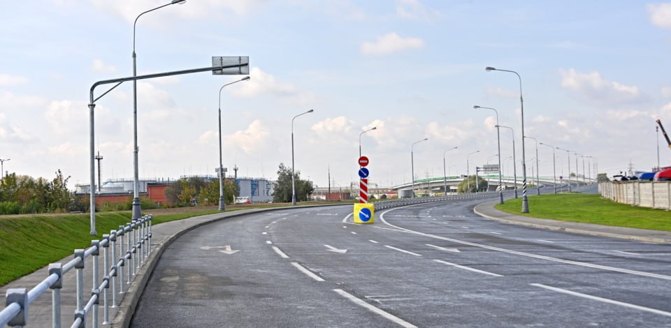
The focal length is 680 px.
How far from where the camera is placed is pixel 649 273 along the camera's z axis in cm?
1347

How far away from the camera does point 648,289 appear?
1111 cm

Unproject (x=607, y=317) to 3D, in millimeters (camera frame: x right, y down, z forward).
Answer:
(3493, 1968, 8688)

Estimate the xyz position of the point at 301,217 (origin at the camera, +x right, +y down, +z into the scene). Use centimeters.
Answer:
(-218, 343, 4347)

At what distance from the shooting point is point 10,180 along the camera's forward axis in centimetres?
4631

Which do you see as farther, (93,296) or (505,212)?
(505,212)

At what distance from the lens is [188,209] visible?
5397cm

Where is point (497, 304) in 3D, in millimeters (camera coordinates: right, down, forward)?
(2354, 2049, 9852)

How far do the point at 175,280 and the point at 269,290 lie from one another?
2.57 metres

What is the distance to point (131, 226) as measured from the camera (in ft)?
38.8

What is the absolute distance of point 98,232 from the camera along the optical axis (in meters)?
23.8

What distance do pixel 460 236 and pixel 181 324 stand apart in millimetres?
18521

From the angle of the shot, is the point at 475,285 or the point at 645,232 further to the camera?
the point at 645,232

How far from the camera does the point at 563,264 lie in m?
15.4

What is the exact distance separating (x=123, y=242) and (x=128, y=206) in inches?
1671

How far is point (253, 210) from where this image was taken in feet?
177

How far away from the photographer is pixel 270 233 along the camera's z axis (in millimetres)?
27781

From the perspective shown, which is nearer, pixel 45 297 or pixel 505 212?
pixel 45 297

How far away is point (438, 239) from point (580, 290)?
42.2 ft

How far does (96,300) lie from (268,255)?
12.0 meters

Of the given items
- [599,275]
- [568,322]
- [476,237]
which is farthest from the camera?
[476,237]

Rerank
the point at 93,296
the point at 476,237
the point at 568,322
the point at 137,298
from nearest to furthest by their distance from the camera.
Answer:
the point at 93,296, the point at 568,322, the point at 137,298, the point at 476,237

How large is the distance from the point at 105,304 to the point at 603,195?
70518 mm
